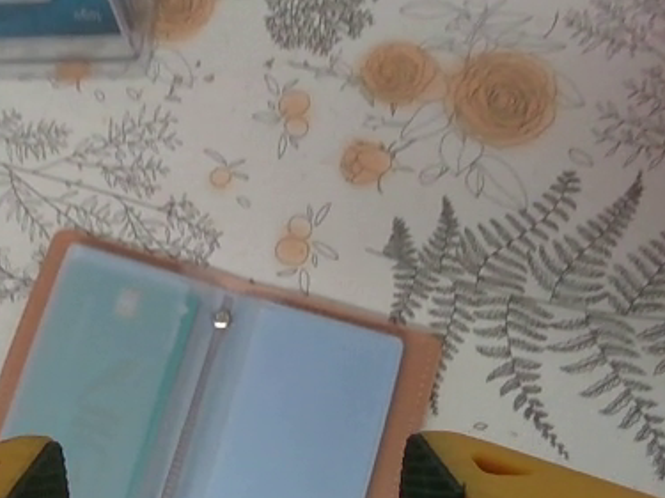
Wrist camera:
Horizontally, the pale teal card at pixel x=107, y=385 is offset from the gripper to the left.
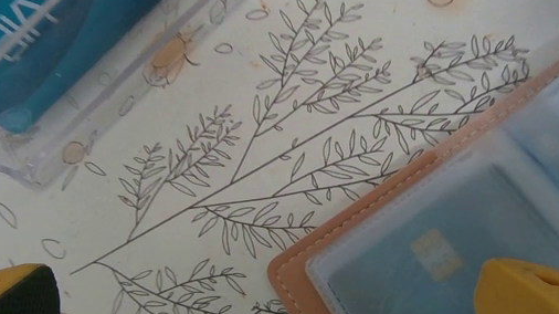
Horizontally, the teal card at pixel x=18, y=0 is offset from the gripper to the left.
